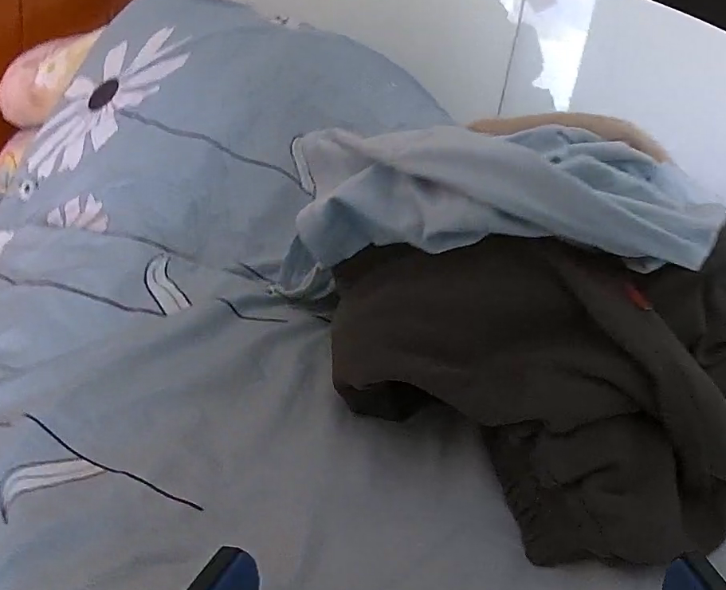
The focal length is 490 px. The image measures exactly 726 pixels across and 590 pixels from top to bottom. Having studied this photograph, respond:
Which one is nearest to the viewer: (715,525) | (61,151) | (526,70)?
(715,525)

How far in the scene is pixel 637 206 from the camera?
0.724ft

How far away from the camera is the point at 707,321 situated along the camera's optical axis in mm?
229

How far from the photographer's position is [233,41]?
590 millimetres

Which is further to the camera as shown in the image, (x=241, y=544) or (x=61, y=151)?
(x=61, y=151)

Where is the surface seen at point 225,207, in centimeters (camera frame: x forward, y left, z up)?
(48.5, 14.1, 9.2)

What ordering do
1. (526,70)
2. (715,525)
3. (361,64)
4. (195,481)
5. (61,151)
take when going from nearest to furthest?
(715,525) → (195,481) → (61,151) → (361,64) → (526,70)

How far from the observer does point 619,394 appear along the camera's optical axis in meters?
0.21

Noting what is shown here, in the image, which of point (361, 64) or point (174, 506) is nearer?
point (174, 506)

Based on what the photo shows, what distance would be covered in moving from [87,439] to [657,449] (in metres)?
0.31

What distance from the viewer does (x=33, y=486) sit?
0.21 meters

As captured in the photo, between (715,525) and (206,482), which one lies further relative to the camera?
(206,482)

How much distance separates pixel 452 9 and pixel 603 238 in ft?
3.24

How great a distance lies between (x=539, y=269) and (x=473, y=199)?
0.05m

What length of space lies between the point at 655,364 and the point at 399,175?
6.66 inches

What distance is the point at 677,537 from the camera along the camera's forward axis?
0.584 ft

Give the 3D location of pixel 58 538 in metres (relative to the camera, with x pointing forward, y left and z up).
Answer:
(0.190, 0.159, -0.107)

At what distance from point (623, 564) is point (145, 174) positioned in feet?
1.75

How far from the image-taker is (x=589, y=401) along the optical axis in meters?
0.21

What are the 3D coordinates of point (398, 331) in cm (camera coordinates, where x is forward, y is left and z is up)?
(23.7, -1.7, -1.8)

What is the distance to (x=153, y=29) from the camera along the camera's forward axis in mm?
559

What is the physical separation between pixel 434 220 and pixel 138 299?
0.802 feet

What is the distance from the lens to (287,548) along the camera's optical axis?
210mm
